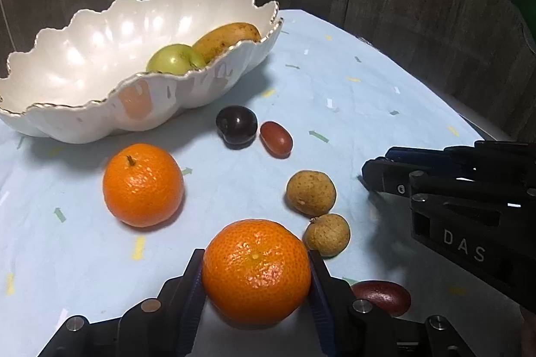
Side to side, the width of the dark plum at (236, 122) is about 3 cm.
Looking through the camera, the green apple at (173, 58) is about 17 cm away.
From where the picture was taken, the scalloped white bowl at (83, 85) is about 22 cm away.
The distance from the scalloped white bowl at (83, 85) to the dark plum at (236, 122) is 19 cm.
